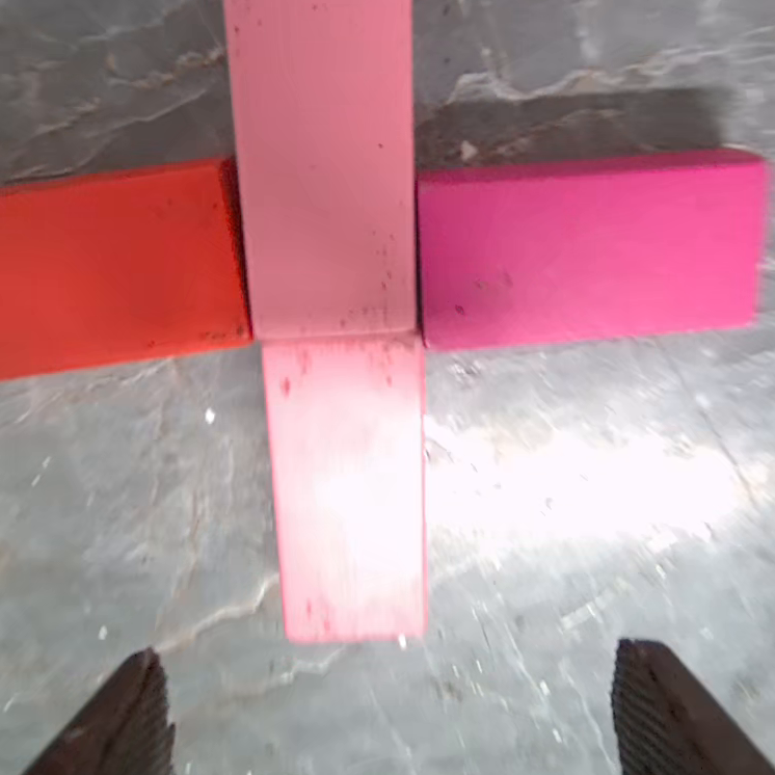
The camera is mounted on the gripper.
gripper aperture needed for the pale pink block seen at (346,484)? about 29 mm
